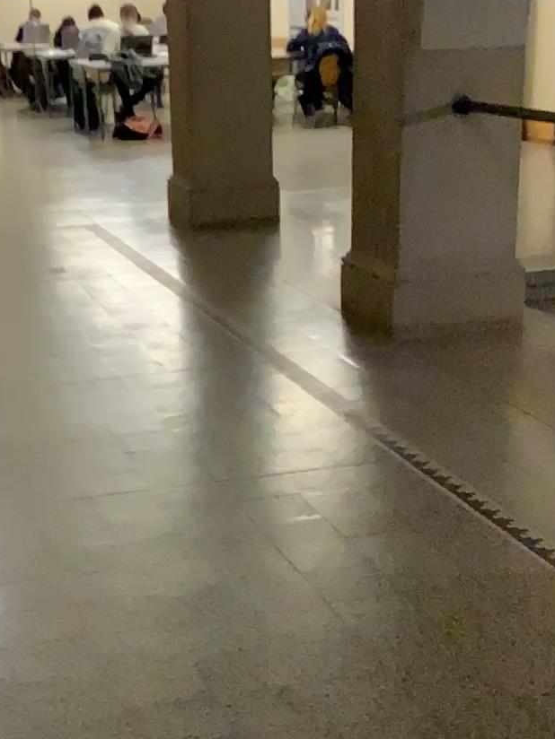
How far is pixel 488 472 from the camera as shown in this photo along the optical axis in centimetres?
441

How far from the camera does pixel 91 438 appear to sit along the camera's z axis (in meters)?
4.87

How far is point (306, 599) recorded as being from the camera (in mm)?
3491

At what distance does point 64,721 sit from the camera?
2.90 m

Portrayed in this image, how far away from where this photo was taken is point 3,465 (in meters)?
4.58
